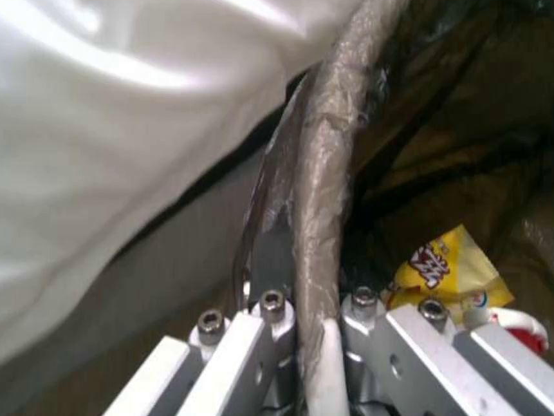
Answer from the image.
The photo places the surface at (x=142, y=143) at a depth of 0.250 m.
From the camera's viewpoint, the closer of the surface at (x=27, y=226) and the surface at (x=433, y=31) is the surface at (x=433, y=31).
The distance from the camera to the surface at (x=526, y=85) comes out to 0.194 m.
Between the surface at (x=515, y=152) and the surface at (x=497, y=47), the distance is 0.096 m.
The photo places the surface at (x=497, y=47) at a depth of 0.173 m.
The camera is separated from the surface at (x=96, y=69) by 0.207 m.
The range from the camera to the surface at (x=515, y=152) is 0.239 m.
